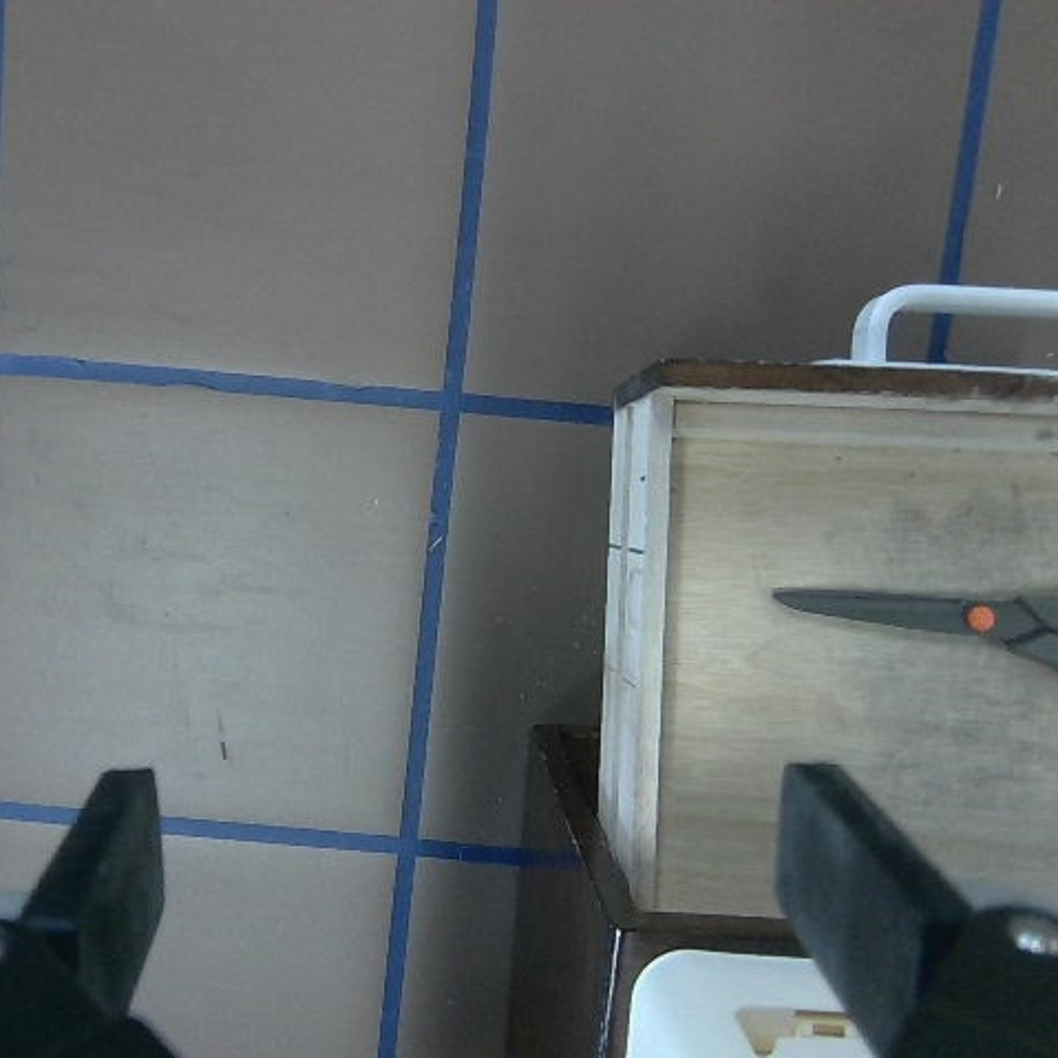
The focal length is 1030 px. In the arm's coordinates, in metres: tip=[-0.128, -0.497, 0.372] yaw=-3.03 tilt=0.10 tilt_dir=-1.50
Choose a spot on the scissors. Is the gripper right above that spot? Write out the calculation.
Scissors: at (1037, 628)
Where the gripper would land: (432, 521)
Gap right in the image ≈ 0.236 m
Gap up in the image ≈ -0.032 m
Image right, in the arm's axes = (cos(yaw), sin(yaw)) = (cos(-3.03), sin(-3.03)) = (-0.994, -0.111)
Image up, in the arm's axes = (-sin(yaw), cos(yaw)) = (0.111, -0.994)
Move = gap right * image right + gap up * image up = 0.236 * (-0.994, -0.111) + (-0.032) * (0.111, -0.994) = (-0.238, 0.006) m
New position = tip + move = (-0.128, -0.497) + (-0.238, 0.006) = (-0.366, -0.491) m
Length of the move = sqrt((-0.238)^2 + 0.006^2) = 0.238 m
Lined up (within 0.02 m)? 0.238 >= 0.02, so no
